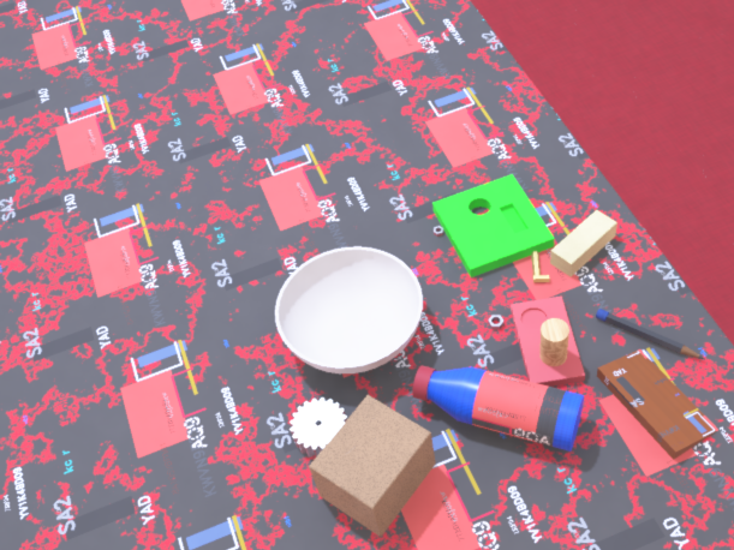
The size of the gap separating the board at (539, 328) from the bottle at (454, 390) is 0.014 m.
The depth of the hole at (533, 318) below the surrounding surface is 0.003 m.
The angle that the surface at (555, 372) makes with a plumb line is 88°.
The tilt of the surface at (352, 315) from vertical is 90°.
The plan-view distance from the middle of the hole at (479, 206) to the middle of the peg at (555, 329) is 0.195 m.
